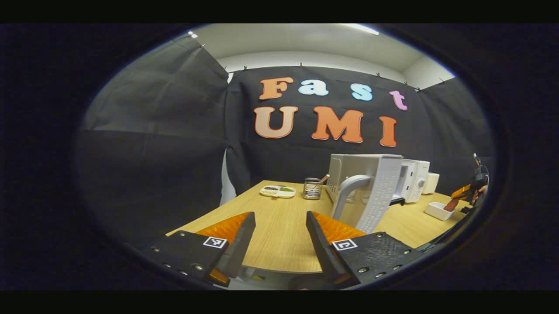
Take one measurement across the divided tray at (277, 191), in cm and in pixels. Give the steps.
Physical span ≈ 16.6 cm
Edge pixels: (260, 190), (295, 192)
Span in pixels = √((295 − 260)² + (192 − 190)²) = 35 px
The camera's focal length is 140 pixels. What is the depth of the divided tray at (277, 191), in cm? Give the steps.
Depth = focal length × physical span ÷ span in pixels = 140 × 16.6 ÷ 35 = 66.4 cm
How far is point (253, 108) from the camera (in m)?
1.052
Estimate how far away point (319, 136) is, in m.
0.927
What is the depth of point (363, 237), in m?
0.069
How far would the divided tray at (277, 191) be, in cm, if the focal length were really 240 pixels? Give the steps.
Depth = focal length × physical span ÷ span in pixels = 240 × 16.6 ÷ 35 = 113.8 cm
